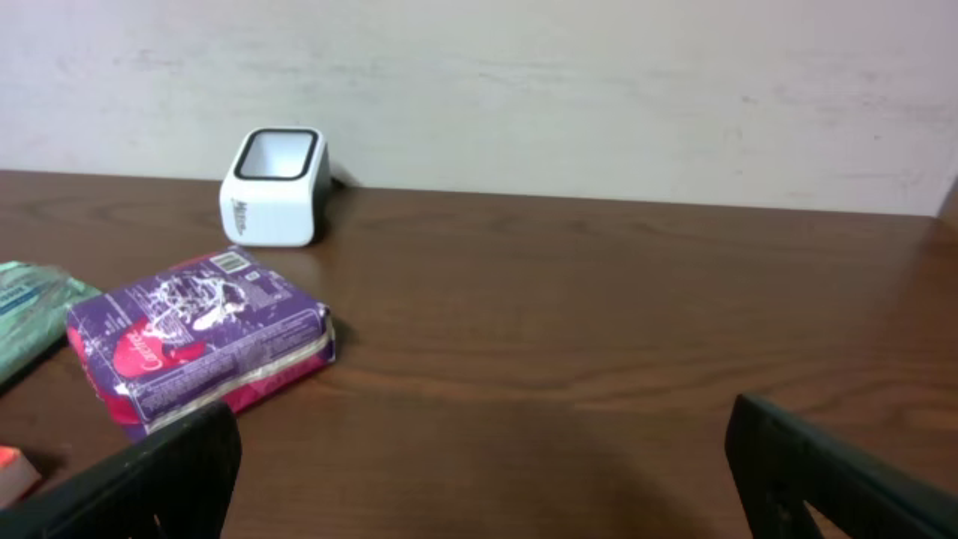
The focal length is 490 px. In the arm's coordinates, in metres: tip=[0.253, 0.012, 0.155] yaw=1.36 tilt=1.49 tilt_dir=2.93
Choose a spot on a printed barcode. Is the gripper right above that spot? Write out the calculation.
Printed barcode: pixel (231, 262)
Going straight down, the gripper lands: below the picture
Error right in the picture: about -0.176 m
Error up in the picture: about 0.241 m
Picture right, in the arm's axes = (cos(yaw), sin(yaw)) = (cos(1.36), sin(1.36)) = (0.209, 0.978)
Picture up, in the arm's axes = (-sin(yaw), cos(yaw)) = (-0.978, 0.209)
Move = error right * picture right + error up * picture up = -0.176 * (0.209, 0.978) + 0.241 * (-0.978, 0.209) = (-0.272, -0.122) m
New position = tip + move = (0.253, 0.012) + (-0.272, -0.122) = (-0.019, -0.110) m
Length of the move = sqrt((-0.272)^2 + (-0.122)^2) = 0.298 m
Lined up (within 0.02 m)? 0.298 >= 0.02, so no
